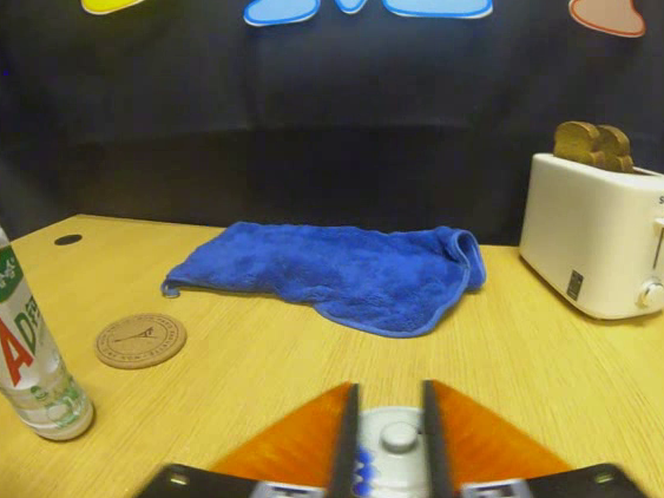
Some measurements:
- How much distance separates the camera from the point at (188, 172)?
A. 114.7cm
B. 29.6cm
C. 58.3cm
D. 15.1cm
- C
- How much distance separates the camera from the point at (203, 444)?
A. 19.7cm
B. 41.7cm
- A
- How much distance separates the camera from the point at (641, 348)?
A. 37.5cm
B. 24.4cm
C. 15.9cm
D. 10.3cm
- B
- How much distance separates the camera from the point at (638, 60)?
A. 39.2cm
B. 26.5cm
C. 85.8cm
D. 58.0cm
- A
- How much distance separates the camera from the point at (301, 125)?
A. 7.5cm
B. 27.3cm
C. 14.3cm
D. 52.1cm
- D
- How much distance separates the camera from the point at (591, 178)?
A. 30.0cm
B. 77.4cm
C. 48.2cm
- A
